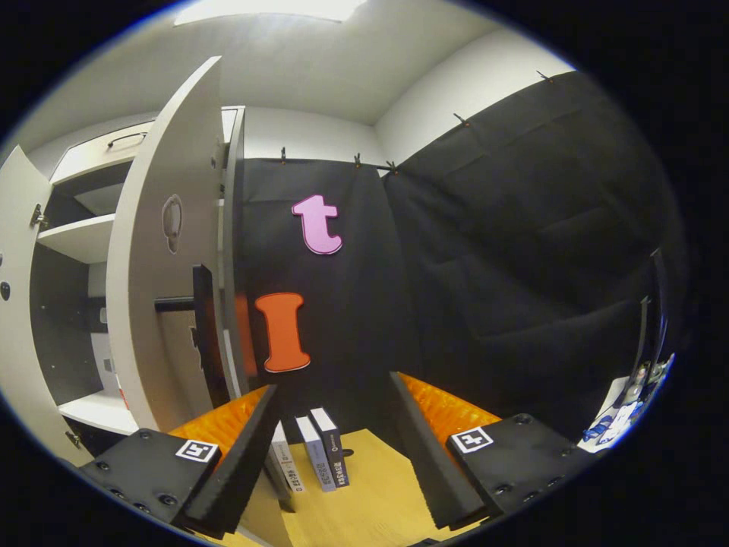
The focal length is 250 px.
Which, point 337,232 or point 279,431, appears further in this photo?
point 337,232

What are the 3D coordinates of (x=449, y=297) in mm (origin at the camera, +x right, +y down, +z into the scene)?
(373, 114, 1006)

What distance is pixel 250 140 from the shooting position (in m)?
1.397

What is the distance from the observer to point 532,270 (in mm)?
721

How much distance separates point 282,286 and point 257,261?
150 millimetres

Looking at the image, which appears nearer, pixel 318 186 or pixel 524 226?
pixel 524 226

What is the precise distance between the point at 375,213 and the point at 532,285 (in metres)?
0.812

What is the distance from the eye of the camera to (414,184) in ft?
3.935

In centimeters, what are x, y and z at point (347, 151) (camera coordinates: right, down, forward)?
(-10.0, -113.9, 177.4)

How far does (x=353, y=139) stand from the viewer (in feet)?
6.215

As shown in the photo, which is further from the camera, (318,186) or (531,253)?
(318,186)

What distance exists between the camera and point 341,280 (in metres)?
1.007

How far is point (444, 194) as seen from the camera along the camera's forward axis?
40.29 inches

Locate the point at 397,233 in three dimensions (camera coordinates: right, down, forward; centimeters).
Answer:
(17.1, -22.7, 121.0)

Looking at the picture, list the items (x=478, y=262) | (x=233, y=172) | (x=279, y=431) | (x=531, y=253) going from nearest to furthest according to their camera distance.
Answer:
(x=233, y=172), (x=279, y=431), (x=531, y=253), (x=478, y=262)

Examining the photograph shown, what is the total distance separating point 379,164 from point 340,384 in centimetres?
138.5

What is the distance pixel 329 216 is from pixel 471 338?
86.4cm

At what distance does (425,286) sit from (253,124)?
72.64 inches

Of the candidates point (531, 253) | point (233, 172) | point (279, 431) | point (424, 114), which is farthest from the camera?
point (424, 114)

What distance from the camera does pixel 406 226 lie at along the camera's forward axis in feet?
3.916

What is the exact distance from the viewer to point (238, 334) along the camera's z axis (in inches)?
12.54

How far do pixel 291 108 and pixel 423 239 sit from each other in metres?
1.828

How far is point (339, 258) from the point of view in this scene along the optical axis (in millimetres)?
1030
